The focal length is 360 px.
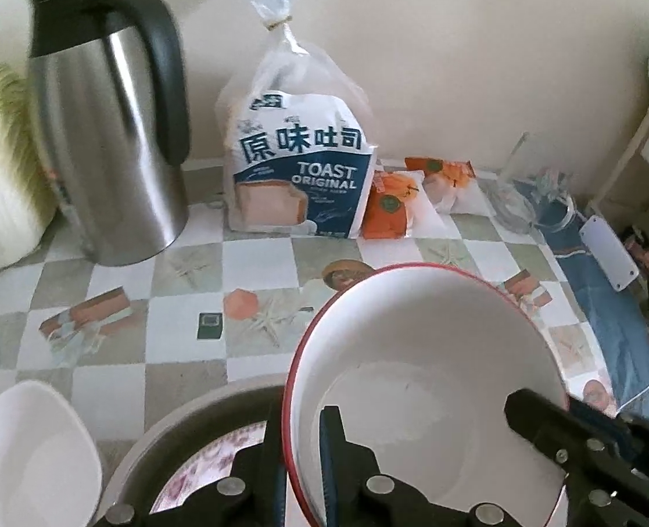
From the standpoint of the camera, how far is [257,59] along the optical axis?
263mm

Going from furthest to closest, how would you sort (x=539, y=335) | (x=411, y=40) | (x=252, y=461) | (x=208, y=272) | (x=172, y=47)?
(x=411, y=40) → (x=208, y=272) → (x=172, y=47) → (x=539, y=335) → (x=252, y=461)

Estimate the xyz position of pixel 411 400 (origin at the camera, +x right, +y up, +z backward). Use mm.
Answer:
(41, -62, -154)

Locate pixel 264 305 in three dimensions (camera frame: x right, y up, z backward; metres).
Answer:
(-0.051, -0.035, -0.300)

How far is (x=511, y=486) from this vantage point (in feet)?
0.368

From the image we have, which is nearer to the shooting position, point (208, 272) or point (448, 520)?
point (448, 520)

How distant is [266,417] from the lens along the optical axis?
0.187 metres

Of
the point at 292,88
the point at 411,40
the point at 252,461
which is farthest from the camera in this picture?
the point at 411,40

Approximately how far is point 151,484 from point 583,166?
0.759 m

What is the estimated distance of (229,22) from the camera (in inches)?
11.77

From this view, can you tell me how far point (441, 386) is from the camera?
0.157m

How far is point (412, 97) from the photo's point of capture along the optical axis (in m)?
0.410

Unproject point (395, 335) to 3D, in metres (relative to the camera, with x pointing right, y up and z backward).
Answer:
(0.031, -0.031, -0.151)

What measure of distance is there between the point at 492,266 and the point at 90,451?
41.2 centimetres

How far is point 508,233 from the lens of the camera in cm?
43.0

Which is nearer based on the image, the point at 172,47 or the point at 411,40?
the point at 172,47

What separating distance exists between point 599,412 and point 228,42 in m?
0.415

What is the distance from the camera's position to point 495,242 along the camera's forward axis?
0.411 metres

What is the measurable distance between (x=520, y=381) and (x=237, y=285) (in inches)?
9.54

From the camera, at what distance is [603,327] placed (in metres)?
0.359

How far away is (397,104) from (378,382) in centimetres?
37.2

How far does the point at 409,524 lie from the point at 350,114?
0.883 feet

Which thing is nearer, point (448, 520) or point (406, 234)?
point (448, 520)
